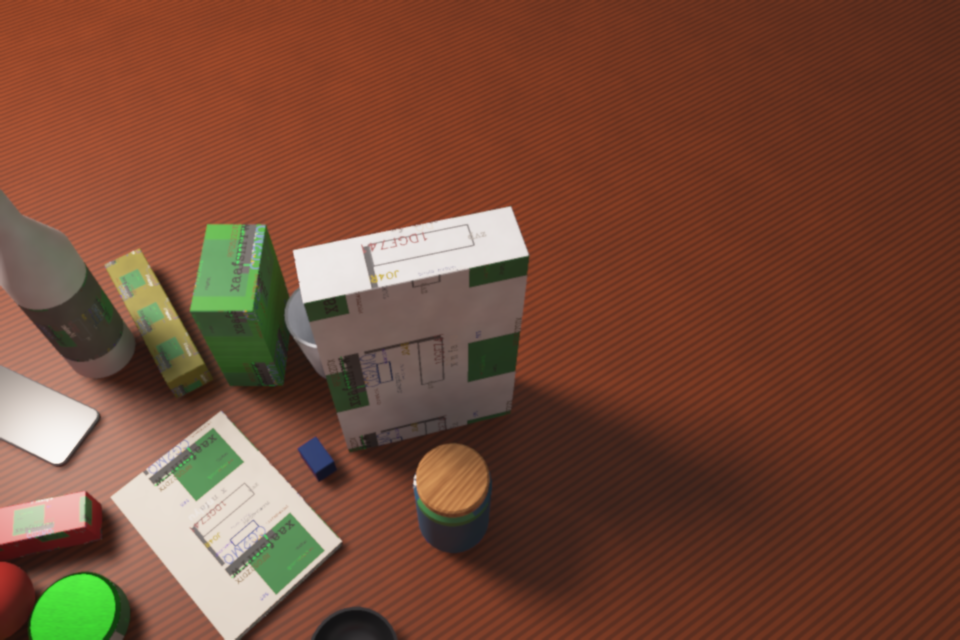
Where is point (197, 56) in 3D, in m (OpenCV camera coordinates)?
(-0.423, -0.394, 1.230)

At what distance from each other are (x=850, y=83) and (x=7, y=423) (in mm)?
1215

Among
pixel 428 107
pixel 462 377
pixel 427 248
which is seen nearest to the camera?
pixel 427 248

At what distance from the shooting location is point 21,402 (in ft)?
3.027

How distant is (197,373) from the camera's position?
36.36 inches

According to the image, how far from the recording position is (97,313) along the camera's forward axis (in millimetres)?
876

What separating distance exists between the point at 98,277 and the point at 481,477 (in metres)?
0.576

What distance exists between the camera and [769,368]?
3.193 ft

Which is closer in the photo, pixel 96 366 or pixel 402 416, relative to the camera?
pixel 402 416

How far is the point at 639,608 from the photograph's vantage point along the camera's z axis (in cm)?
82.8

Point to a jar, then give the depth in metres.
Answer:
(453, 497), 0.753 metres

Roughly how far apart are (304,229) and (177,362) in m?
0.248

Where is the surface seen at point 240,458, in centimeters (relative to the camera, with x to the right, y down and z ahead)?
(-25.9, 15.0, 89.0)

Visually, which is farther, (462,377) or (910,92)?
(910,92)

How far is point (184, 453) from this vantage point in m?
0.892

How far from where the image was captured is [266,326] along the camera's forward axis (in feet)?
2.840

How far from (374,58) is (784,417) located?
0.773 meters

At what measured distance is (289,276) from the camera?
1.028m
